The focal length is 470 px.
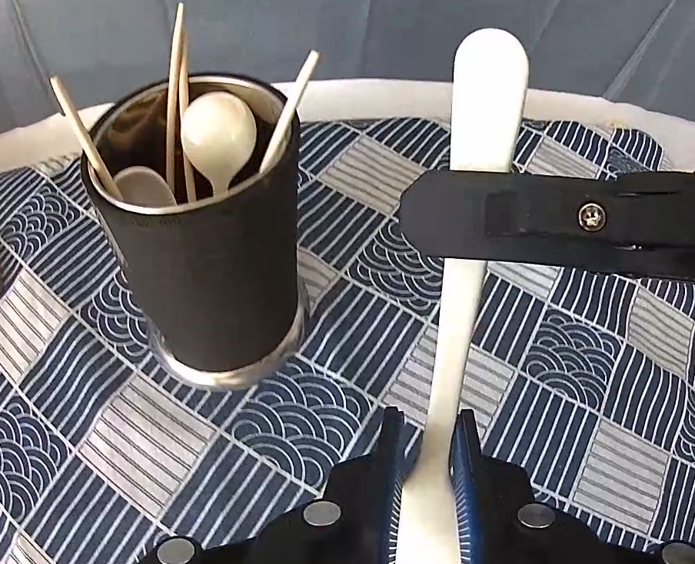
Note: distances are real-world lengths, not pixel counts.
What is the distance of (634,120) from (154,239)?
0.646 metres

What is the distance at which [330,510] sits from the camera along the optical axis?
0.278 ft

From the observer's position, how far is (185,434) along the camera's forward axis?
0.282m

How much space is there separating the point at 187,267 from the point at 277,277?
0.206 ft

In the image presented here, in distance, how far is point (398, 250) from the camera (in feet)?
1.243

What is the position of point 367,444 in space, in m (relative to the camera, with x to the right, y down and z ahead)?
(0.011, 0.102, 0.286)

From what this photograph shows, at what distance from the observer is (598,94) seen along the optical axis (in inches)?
21.30

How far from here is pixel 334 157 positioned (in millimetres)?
431

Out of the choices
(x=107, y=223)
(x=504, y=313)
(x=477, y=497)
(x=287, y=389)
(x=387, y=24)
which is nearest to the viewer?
(x=477, y=497)

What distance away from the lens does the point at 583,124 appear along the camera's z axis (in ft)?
1.685

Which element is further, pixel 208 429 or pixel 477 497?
pixel 208 429

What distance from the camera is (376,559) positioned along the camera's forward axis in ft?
0.246

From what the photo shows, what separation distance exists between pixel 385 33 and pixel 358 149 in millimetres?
134

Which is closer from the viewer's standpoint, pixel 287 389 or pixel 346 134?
pixel 287 389

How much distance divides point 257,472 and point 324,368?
0.276ft

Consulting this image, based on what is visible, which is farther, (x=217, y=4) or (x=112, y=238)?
(x=217, y=4)

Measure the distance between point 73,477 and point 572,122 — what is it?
2.014ft

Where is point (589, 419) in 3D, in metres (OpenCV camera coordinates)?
(0.177, 0.102, 0.307)

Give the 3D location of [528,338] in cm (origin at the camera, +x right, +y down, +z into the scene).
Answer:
(13.8, 4.3, 34.3)

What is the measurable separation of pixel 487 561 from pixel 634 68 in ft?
2.101

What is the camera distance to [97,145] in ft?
0.654

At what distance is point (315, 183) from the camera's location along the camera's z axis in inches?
16.21

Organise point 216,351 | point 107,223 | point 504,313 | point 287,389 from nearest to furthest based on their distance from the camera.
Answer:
point 107,223
point 216,351
point 287,389
point 504,313
